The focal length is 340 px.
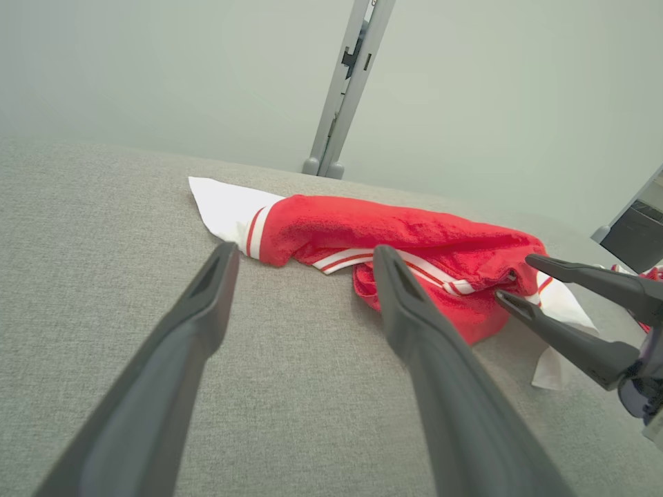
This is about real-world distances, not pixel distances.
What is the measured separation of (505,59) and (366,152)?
0.381m

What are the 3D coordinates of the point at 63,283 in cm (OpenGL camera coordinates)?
(-19.1, -2.5, -21.9)

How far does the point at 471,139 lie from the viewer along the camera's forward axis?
3.049 feet

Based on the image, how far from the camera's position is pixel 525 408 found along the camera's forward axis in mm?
280

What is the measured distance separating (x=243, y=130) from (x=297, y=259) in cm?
56.5

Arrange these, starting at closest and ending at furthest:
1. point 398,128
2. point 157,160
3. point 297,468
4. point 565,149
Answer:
1. point 297,468
2. point 157,160
3. point 398,128
4. point 565,149

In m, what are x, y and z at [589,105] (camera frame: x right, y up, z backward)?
(0.688, 0.382, -0.934)

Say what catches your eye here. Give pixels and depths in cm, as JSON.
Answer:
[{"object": "garment", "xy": [379, 235], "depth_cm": 29.7}]

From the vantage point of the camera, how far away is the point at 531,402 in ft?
0.941

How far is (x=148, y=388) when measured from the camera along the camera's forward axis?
59 millimetres

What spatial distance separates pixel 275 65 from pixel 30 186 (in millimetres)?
560

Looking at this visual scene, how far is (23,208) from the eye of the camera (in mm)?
258

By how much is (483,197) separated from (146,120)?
0.947 m

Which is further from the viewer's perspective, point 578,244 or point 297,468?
point 578,244

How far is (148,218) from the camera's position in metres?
0.295

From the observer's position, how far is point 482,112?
884 millimetres

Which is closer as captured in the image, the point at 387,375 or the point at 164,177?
the point at 387,375

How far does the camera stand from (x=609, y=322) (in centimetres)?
42.1
